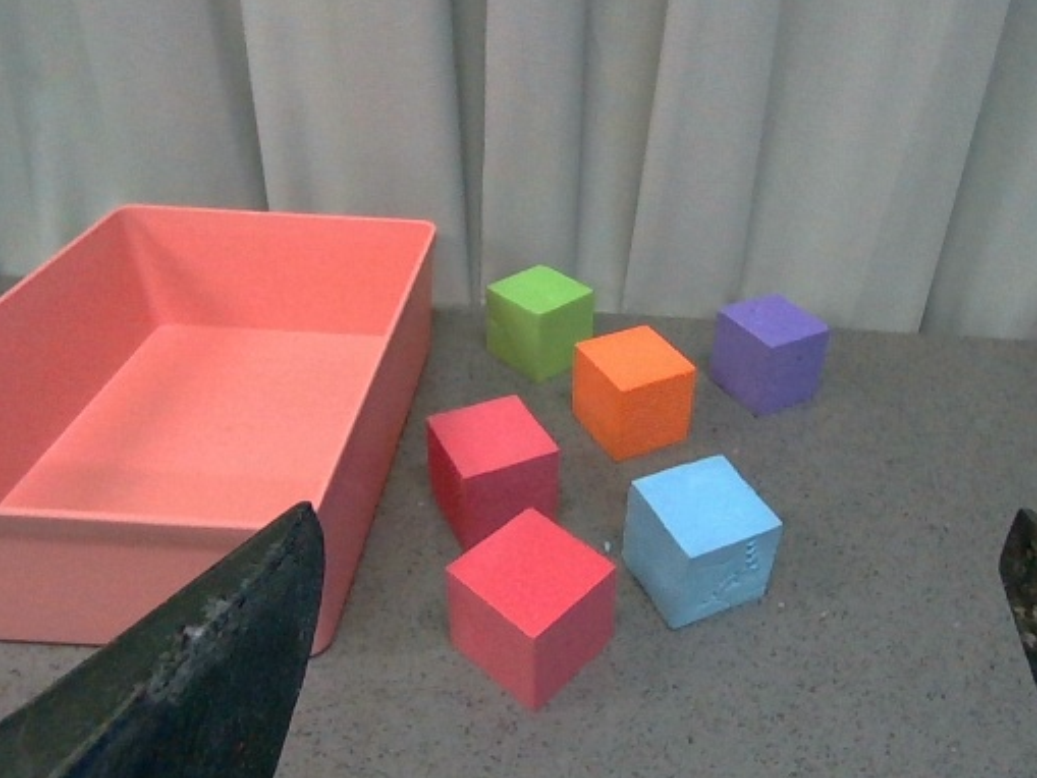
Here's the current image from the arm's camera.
The dented block located at <530, 593> is roughly 8 centimeters across.
